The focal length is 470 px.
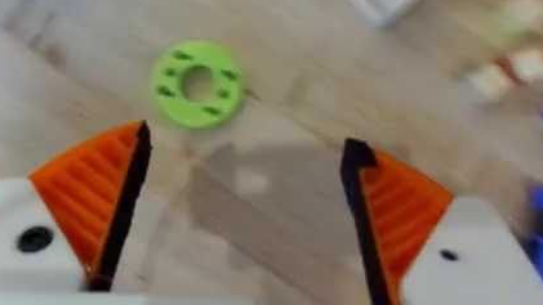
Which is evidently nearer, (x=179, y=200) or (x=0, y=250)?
(x=0, y=250)

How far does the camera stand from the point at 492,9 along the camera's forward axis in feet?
1.624

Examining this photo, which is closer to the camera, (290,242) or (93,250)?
(93,250)

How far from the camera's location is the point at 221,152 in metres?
0.473

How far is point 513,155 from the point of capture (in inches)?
19.59

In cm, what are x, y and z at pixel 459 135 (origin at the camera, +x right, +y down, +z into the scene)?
(18.9, -1.8, 49.3)

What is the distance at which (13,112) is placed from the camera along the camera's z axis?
0.456 m

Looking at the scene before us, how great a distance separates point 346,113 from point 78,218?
365 millimetres

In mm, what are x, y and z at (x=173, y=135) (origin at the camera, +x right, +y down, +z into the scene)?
(-99, -17, 469)

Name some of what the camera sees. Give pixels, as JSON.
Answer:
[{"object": "ring", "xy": [197, 84]}]

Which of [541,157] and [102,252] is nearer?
[102,252]

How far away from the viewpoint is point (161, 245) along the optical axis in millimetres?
467

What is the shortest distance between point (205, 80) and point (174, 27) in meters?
0.064

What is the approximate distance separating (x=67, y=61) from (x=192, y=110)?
0.141m

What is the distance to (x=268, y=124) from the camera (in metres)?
0.477

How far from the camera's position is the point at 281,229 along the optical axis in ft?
1.568

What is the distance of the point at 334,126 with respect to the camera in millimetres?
482

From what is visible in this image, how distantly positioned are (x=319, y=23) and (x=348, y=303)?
281 mm
